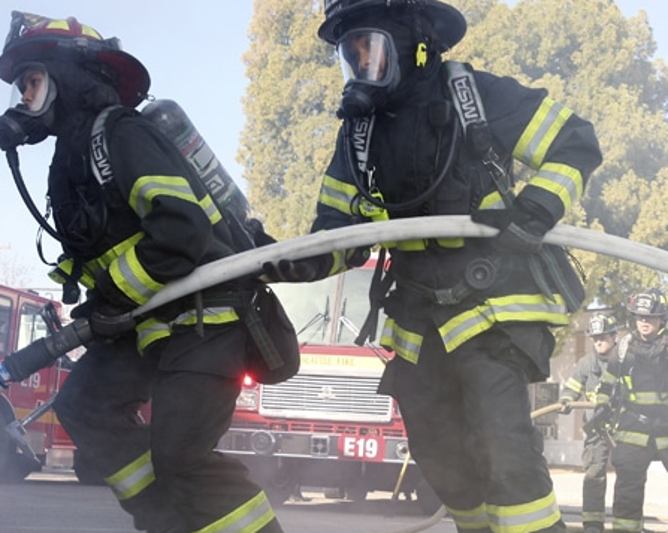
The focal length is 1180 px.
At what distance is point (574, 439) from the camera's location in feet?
107

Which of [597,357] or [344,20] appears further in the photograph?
[597,357]

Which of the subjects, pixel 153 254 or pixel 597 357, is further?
pixel 597 357

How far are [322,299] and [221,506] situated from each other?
6.38 meters

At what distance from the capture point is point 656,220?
25622 millimetres

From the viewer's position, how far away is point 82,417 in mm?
4013

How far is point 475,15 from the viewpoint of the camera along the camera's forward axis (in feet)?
90.5

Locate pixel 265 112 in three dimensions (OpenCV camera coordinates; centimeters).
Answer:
(-155, -347, 2673)

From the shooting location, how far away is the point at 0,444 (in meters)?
11.8

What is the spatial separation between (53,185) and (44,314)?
1.63 ft

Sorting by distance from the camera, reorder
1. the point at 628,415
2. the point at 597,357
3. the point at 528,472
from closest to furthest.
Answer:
1. the point at 528,472
2. the point at 628,415
3. the point at 597,357

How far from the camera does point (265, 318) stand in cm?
404

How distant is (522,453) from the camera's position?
3571 mm

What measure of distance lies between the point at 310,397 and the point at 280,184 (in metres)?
17.2

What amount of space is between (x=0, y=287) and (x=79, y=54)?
9522mm

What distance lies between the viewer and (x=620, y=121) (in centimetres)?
2578

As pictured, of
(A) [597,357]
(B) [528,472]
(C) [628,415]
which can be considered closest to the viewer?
(B) [528,472]

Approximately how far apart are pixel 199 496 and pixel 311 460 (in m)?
6.01

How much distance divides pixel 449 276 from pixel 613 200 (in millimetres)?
22581

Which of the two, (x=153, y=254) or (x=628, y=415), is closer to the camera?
(x=153, y=254)

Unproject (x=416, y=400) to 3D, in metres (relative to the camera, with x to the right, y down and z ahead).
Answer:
(0.27, 0.44, 3.87)

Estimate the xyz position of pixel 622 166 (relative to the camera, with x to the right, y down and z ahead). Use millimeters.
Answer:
(6287, -2180, 25928)

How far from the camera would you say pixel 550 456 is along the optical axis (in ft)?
99.7
